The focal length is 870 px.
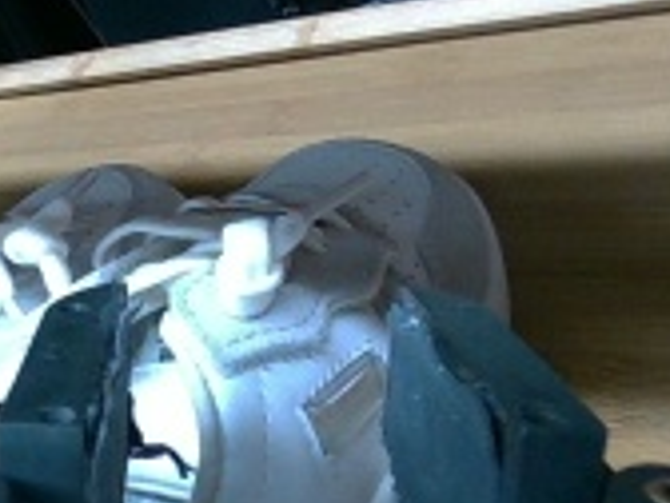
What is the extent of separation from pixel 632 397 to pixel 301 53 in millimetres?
179

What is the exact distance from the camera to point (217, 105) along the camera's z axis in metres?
0.304

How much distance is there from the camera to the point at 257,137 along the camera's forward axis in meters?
0.281

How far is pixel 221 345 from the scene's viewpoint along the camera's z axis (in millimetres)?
118

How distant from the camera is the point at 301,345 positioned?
126 mm

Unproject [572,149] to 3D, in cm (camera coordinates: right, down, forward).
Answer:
(5.8, -2.5, 23.4)

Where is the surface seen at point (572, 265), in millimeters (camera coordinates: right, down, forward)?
(51, 3, 205)

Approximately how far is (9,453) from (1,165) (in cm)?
27.8

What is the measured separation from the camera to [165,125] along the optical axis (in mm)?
305

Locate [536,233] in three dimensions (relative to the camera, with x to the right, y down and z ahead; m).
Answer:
(0.046, -0.004, 0.216)

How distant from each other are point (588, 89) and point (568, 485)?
0.627 feet

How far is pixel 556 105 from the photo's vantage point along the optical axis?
0.816ft

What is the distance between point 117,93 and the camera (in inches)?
13.18

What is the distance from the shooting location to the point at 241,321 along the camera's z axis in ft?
0.410

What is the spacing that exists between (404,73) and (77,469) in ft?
0.756

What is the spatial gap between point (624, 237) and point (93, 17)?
5.536 feet

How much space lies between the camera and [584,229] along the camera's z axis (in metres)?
0.212
